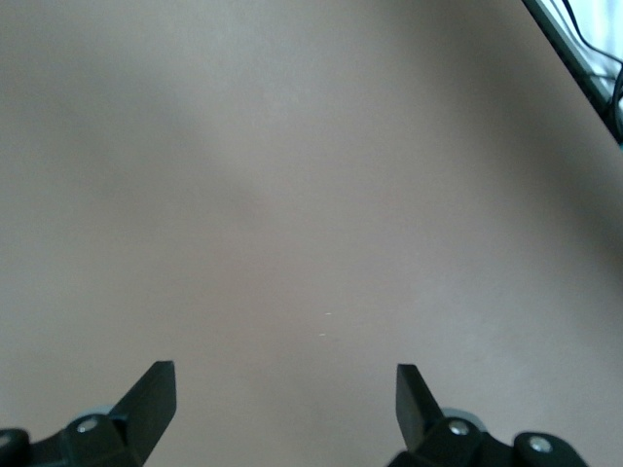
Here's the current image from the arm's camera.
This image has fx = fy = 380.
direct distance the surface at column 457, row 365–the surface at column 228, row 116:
352 mm
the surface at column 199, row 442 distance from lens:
410 mm
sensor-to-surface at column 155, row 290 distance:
396 mm
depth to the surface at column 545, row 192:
379 mm
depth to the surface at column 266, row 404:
405 mm
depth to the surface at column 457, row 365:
397 mm
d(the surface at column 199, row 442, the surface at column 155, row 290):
175 mm
